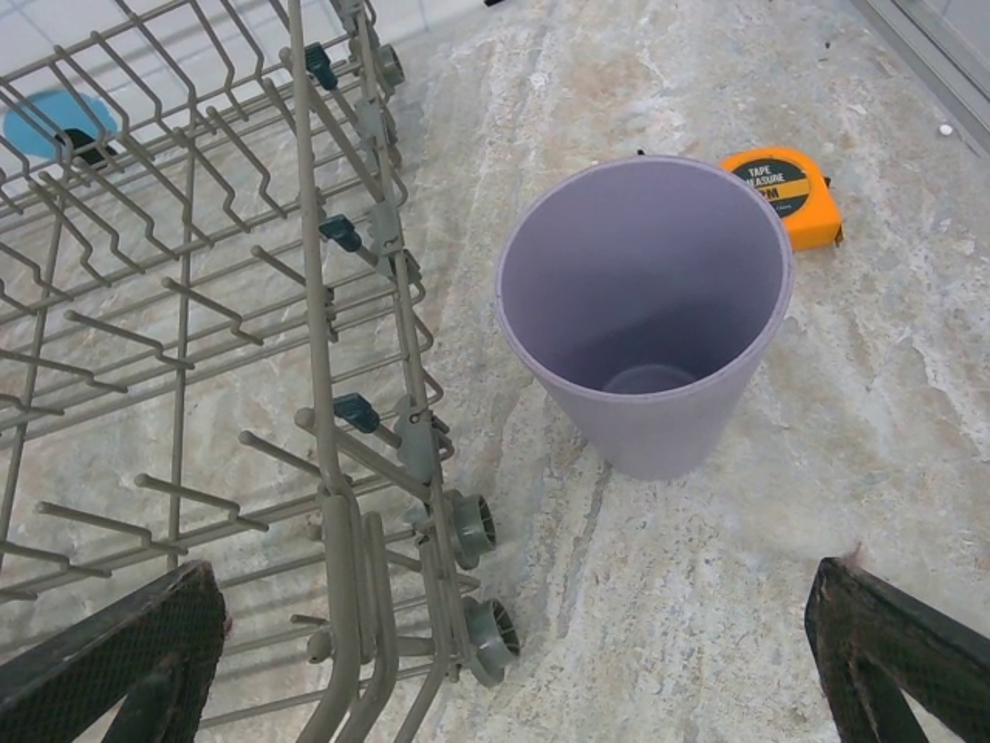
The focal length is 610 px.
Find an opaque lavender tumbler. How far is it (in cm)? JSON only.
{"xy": [647, 274], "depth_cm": 23.9}
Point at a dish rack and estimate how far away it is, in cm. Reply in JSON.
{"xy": [135, 285], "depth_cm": 42.9}
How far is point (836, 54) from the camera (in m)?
0.356
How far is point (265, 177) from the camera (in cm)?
44.0
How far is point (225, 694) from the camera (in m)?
0.288
